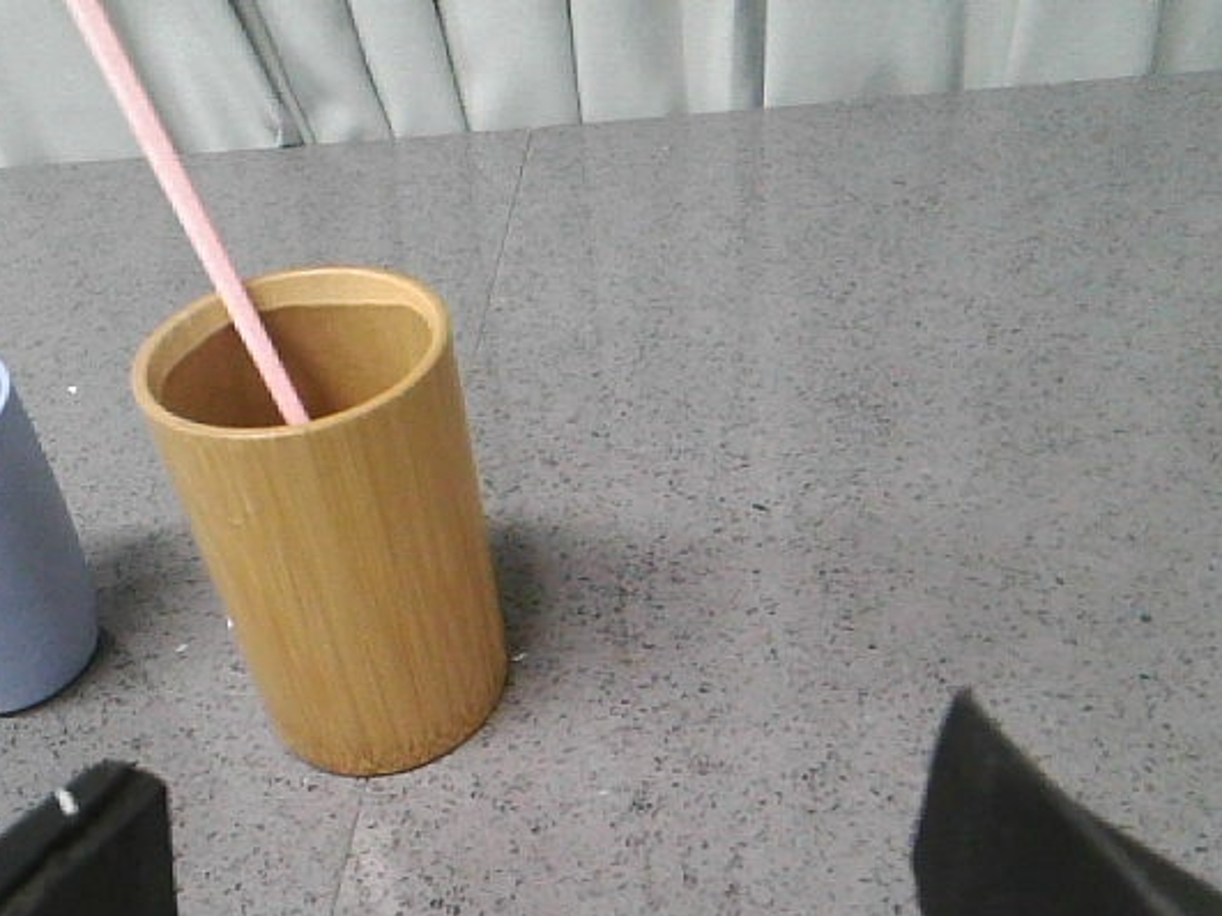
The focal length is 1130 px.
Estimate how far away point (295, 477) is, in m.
0.27
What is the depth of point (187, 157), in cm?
73.6
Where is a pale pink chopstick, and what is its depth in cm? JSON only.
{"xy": [171, 178], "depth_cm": 30.0}
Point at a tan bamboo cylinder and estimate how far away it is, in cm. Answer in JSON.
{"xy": [341, 528], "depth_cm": 28.2}
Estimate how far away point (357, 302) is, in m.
0.32
